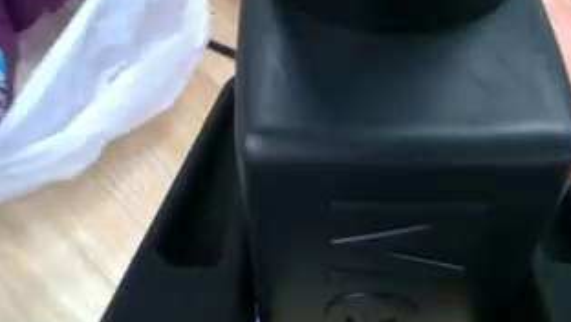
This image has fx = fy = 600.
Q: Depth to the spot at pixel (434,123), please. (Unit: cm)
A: Around 6.1 centimeters
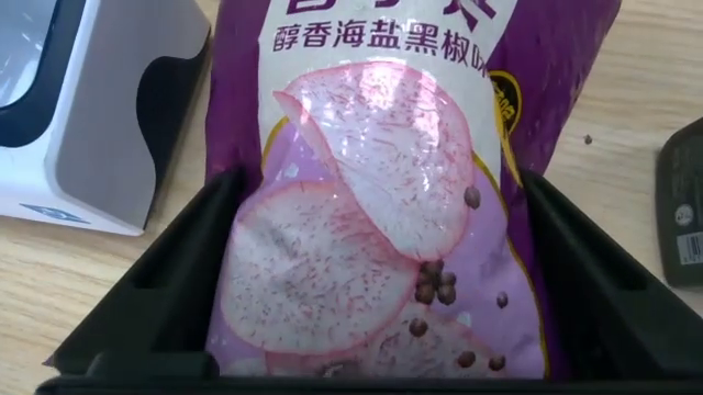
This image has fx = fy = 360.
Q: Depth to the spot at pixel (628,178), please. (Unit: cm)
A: Around 15.6 centimeters
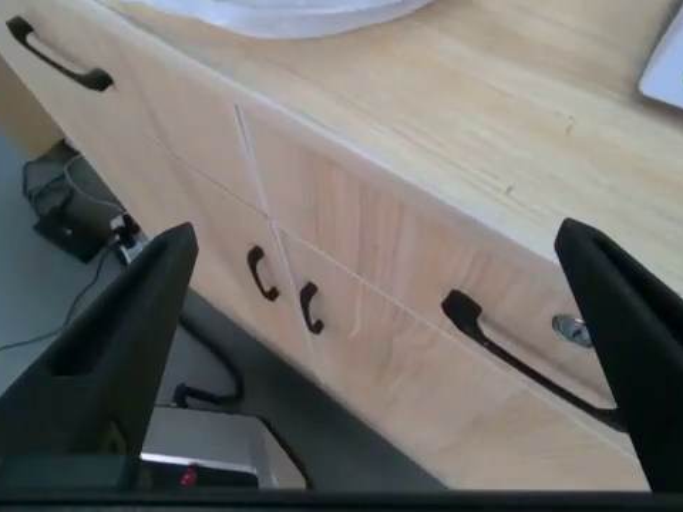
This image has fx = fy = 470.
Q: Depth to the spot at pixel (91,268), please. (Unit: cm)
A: Around 130.8 centimeters
